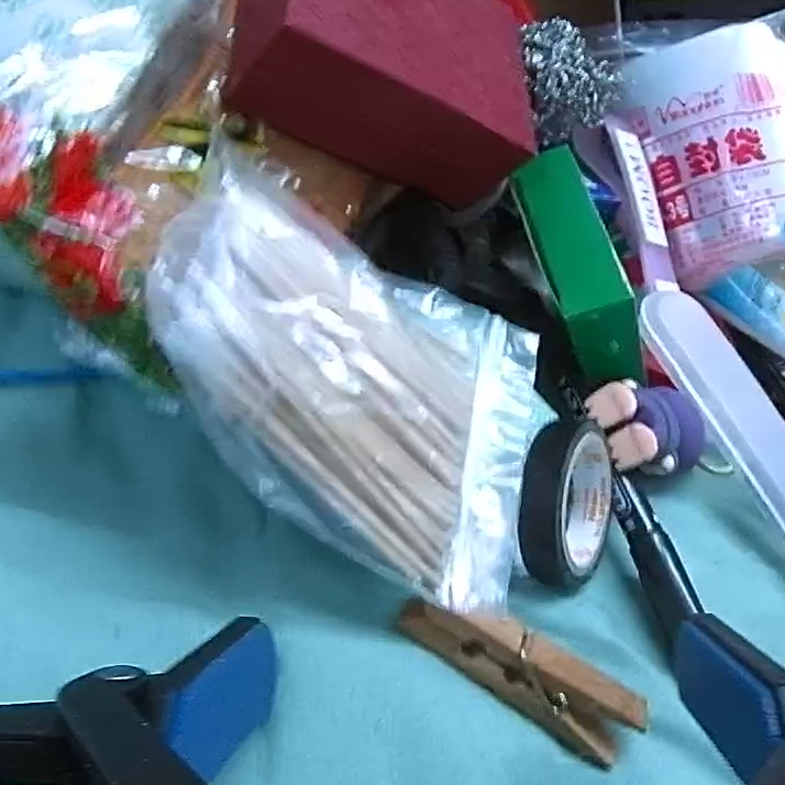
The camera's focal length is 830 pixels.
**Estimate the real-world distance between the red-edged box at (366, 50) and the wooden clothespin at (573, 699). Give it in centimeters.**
16

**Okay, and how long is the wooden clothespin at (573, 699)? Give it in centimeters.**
5

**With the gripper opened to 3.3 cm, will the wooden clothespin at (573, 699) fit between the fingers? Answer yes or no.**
yes

